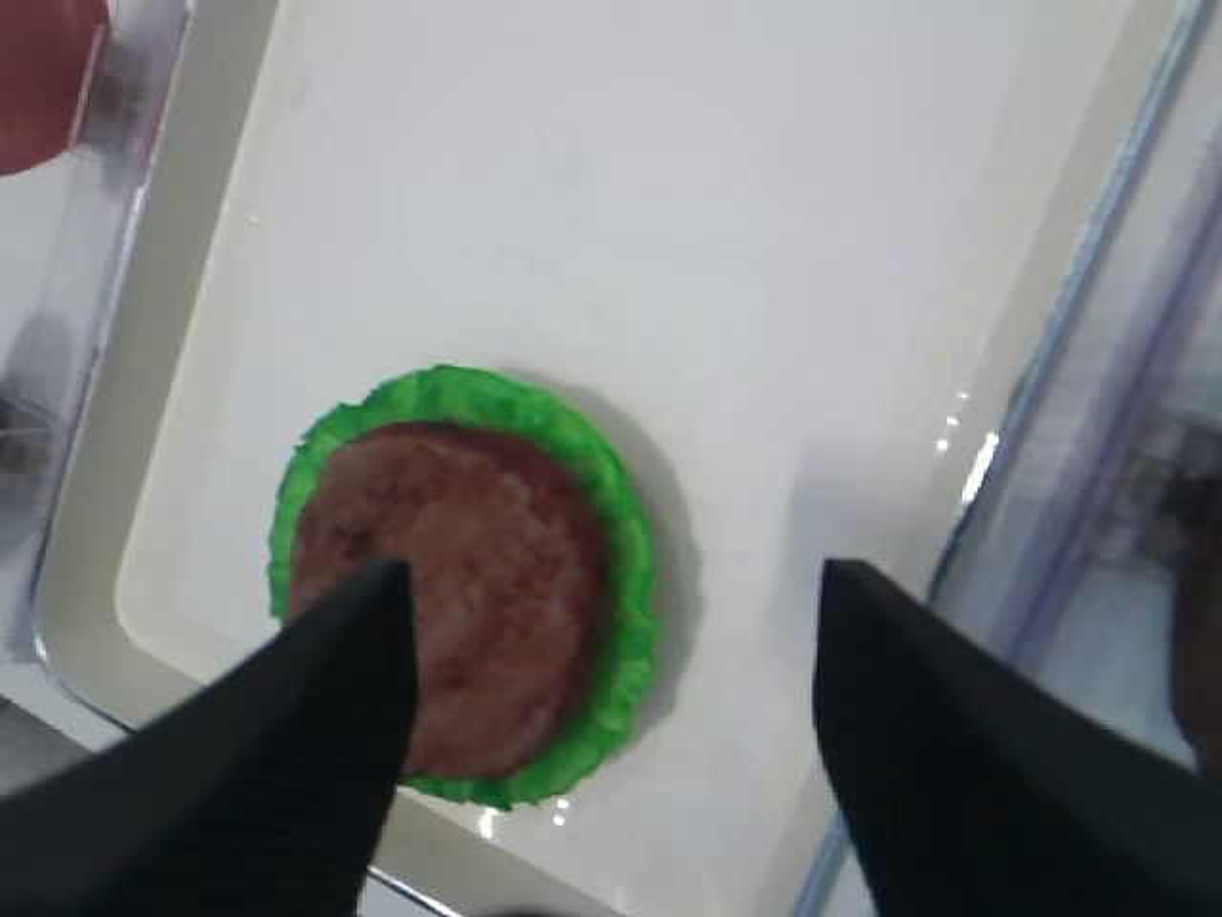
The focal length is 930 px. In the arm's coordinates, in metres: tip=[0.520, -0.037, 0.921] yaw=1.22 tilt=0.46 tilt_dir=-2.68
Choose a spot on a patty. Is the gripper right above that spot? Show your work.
Patty: at (449, 595)
Spot straight below the gripper: (782, 492)
Gap right in the picture ≈ -0.072 m
Gap up in the picture ≈ -0.022 m
Picture right, in the arm's axes = (cos(yaw), sin(yaw)) = (cos(1.22), sin(1.22)) = (0.344, 0.939)
Picture up, in the arm's axes = (-sin(yaw), cos(yaw)) = (-0.939, 0.344)
Move = gap right × picture right + gap up × picture up = -0.072 × (0.344, 0.939) + (-0.022) × (-0.939, 0.344) = (-0.004, -0.075) m
Target = tip + move = (0.520, -0.037) + (-0.004, -0.075) = (0.516, -0.112) m
Length of the move = √((-0.004)² + (-0.075)²) = 0.075 m
Lined up (within 0.02 m)? 0.075 ≥ 0.02, so no
